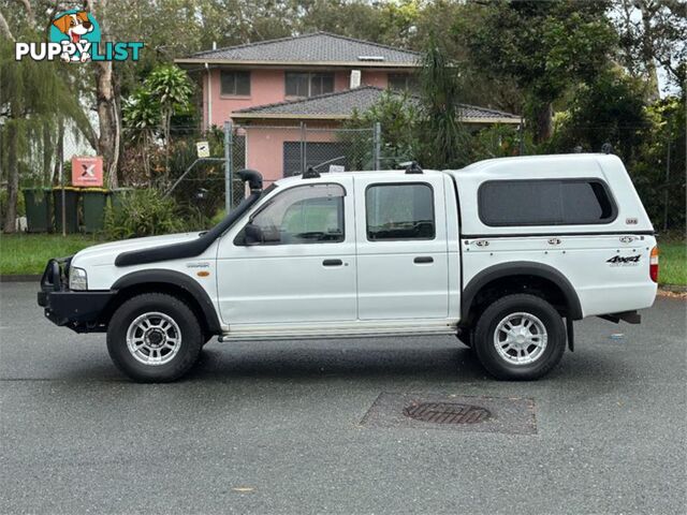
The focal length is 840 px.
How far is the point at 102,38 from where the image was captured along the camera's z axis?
2595cm

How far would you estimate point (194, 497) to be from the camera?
4.79 metres

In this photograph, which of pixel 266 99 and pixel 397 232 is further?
pixel 266 99

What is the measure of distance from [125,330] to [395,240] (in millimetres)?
2511

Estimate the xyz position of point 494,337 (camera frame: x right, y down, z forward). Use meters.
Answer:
(1.34, 0.71, 7.50)

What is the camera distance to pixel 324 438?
5918 mm

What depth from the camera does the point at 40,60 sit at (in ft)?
67.7

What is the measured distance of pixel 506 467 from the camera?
208 inches

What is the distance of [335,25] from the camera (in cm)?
5534

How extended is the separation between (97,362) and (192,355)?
62.6 inches

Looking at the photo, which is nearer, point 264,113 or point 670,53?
point 670,53

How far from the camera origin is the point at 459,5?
3675cm

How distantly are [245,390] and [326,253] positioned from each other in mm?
1391

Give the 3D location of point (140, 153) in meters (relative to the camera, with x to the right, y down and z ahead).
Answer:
(-6.39, -3.25, 26.48)

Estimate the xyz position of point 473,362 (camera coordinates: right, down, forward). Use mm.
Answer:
(1307, 1049, 8445)

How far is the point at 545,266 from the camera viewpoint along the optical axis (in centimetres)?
746

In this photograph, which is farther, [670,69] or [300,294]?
[670,69]

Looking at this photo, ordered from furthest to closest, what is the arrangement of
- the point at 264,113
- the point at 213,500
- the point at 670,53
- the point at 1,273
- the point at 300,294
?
the point at 264,113
the point at 670,53
the point at 1,273
the point at 300,294
the point at 213,500

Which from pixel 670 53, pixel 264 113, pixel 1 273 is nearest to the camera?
pixel 1 273

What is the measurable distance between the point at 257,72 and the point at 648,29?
20.4 m

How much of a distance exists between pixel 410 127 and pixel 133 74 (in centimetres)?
2426

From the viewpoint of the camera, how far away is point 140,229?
59.7ft

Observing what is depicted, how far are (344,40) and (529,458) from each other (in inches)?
1405
